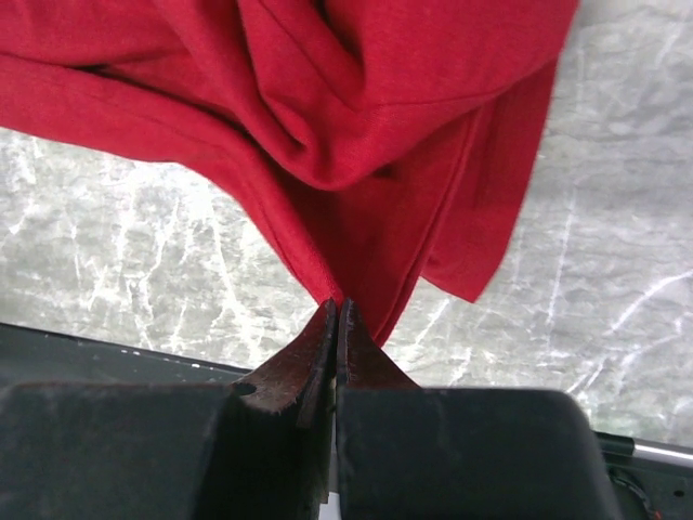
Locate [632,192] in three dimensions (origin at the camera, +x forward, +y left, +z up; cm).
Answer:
(20.9, -13.8, 3.3)

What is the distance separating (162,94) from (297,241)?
11.4 centimetres

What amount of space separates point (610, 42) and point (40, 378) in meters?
0.481

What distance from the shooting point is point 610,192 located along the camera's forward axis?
212mm

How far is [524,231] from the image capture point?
23.0 centimetres

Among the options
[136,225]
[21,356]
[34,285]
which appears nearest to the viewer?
[136,225]

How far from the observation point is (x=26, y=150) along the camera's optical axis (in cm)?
27.3

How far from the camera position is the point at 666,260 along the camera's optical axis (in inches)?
8.69

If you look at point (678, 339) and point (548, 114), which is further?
point (678, 339)

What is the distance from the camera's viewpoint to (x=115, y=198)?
0.905 ft

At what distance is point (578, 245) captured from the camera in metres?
0.227

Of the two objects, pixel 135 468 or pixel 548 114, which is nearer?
pixel 135 468

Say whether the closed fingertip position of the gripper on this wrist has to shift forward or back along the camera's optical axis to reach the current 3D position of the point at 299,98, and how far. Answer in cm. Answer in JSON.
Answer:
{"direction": "forward", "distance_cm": 3.0}

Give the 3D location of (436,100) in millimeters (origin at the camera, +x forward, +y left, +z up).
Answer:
(161, -31, 60)

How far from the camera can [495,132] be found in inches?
7.97

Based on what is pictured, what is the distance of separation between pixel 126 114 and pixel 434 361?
238mm

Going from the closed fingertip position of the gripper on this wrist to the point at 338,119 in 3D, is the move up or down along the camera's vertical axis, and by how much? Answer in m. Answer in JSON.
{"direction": "up", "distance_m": 0.077}

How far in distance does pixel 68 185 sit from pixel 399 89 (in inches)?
9.36

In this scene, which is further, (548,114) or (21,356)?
(21,356)

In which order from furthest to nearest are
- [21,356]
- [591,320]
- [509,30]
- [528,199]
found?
[21,356] → [591,320] → [528,199] → [509,30]

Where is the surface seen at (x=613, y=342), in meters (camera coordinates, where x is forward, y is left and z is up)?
(0.249, -0.152, -0.050)

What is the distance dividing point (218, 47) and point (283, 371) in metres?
0.160

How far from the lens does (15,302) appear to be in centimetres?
34.4

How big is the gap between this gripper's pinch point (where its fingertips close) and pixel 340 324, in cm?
2.9

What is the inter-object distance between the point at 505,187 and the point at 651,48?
0.083 meters

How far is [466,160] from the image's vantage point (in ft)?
0.658

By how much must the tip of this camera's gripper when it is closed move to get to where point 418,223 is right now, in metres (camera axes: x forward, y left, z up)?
(0.055, -0.036, 0.035)
